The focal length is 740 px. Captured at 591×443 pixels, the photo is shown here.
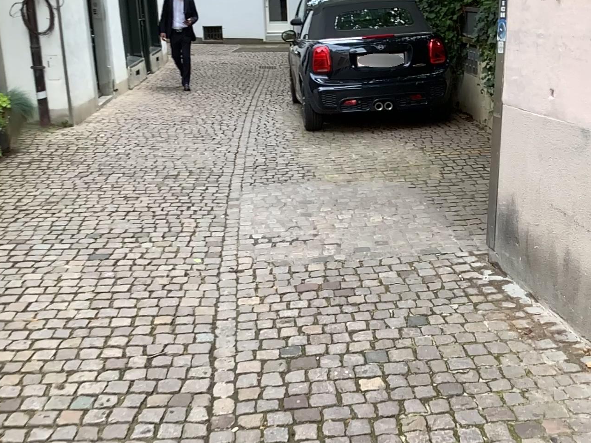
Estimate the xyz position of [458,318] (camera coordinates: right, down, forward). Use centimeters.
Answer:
(75, 45, 339)

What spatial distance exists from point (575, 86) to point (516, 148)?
61cm

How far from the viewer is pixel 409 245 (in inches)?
174

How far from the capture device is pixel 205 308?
3654 millimetres

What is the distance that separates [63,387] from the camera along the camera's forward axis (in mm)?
2940

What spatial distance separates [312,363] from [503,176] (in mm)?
1511

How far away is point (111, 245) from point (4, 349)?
1.41 m

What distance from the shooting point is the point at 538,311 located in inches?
133

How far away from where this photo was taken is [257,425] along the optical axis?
265cm

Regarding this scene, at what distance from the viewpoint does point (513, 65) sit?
3.56 m

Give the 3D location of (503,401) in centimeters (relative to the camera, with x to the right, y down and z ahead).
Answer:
(76, 66, 270)

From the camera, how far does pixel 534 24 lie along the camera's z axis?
10.8ft

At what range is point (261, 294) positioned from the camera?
3.79 meters

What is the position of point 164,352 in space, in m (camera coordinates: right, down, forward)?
(-0.56, 0.57, 3.20)

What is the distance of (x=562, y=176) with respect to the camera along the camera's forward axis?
318cm

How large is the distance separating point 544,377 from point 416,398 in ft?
1.70
